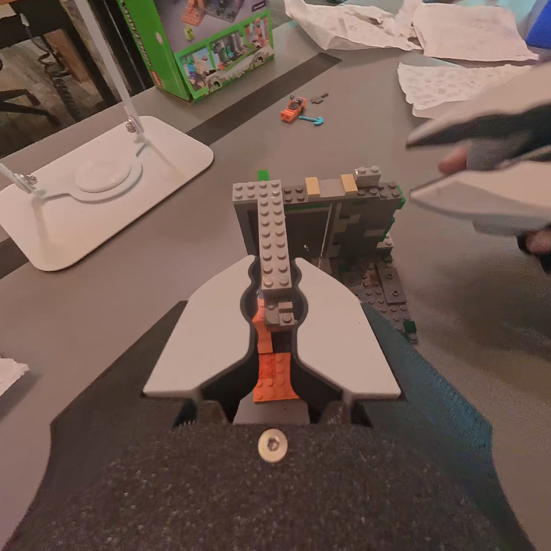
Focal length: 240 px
Of the spot at pixel (49, 179) and the spot at pixel (416, 74), the more remote from the camera is the spot at pixel (416, 74).
By my estimate, the spot at pixel (75, 264) is 0.241 m from the camera.
Seen from the camera, the spot at pixel (274, 371) lies at a depth of 0.180 m.
The distance separating the spot at pixel (274, 371) and the spot at pixel (49, 179) is roughly 0.348 m.
